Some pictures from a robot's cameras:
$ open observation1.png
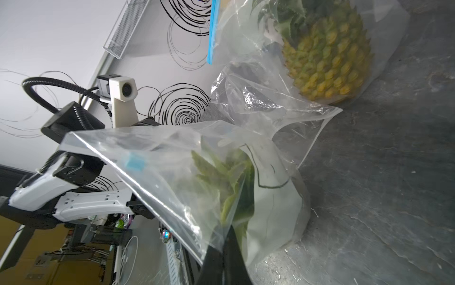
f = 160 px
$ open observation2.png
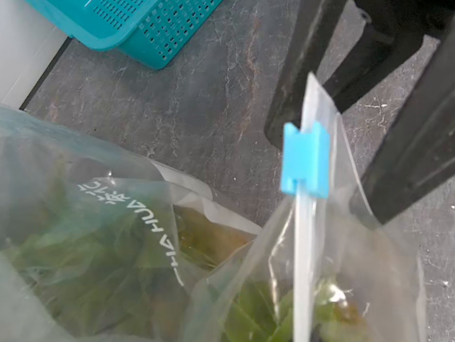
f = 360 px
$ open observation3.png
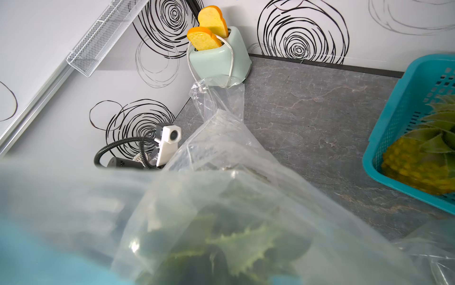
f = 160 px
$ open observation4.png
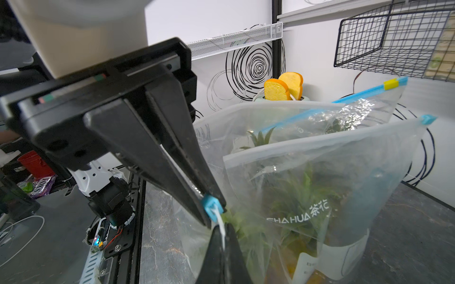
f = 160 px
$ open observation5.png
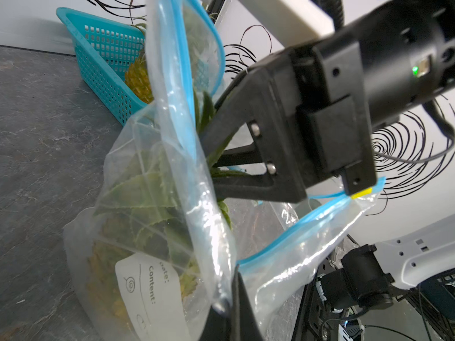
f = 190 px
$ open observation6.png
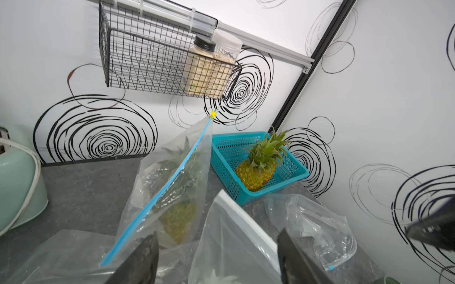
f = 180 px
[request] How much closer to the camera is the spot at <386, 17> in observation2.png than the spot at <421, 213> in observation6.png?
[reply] 0.477 m
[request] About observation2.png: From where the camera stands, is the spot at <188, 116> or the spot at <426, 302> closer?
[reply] The spot at <426, 302>
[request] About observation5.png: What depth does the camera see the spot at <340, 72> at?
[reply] 0.071 m
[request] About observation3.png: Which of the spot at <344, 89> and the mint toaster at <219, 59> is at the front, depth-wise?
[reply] The spot at <344, 89>
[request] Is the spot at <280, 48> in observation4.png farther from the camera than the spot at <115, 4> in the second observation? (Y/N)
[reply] Y
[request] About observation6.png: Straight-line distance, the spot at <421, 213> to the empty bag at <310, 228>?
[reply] 0.361 m
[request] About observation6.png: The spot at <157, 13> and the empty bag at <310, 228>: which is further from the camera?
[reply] The empty bag at <310, 228>
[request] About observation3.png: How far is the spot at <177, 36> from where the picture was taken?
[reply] 0.705 m
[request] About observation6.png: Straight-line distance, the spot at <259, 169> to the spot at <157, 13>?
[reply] 0.450 m
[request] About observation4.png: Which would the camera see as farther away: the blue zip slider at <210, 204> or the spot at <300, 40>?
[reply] The spot at <300, 40>
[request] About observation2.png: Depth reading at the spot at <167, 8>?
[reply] 0.437 m
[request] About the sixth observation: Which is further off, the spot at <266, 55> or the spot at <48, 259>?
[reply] The spot at <266, 55>
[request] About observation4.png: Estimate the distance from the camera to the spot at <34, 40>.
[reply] 0.068 m
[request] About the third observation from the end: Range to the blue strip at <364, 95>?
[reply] 0.236 m
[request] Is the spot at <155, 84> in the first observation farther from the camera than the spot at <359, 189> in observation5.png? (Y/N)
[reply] Y
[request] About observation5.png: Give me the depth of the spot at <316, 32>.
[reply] 0.093 m
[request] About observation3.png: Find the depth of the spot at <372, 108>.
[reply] 0.406 m
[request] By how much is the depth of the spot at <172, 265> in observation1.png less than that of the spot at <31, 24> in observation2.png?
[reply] 0.143 m
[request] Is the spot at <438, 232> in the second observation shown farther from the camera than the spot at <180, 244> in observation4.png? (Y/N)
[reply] N
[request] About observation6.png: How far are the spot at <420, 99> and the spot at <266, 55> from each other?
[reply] 0.486 m
